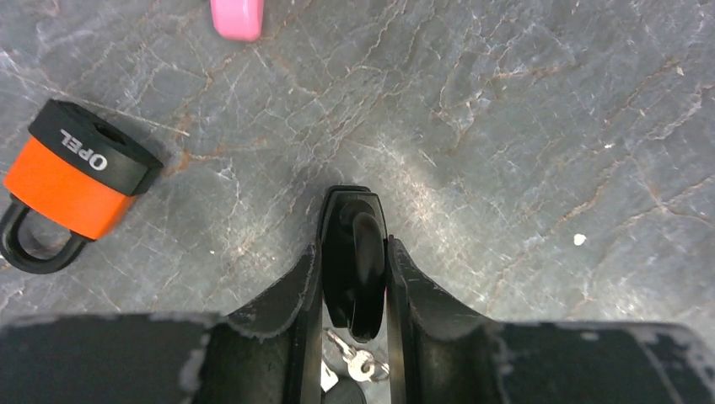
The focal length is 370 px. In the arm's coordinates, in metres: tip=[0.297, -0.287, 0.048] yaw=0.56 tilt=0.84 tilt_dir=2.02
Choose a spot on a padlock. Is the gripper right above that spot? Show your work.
Padlock: pixel (80, 172)
Going straight down, the gripper lands at: (358, 248)
Gap right in the image ~ -0.110 m
Gap up in the image ~ 0.031 m
Image right, in the arm's axes = (cos(yaw), sin(yaw)) = (cos(0.56), sin(0.56)) = (0.847, 0.531)
Image up, in the arm's axes = (-sin(yaw), cos(yaw)) = (-0.531, 0.847)
Move = gap right * image right + gap up * image up = -0.110 * (0.847, 0.531) + 0.031 * (-0.531, 0.847) = (-0.110, -0.032) m
New position = tip + move = (0.297, -0.287) + (-0.110, -0.032) = (0.187, -0.319) m
Distance to move = sqrt((-0.110)**2 + (-0.032)**2) = 0.115 m
Lined up (within 0.02 m)? 0.115 >= 0.02, so no
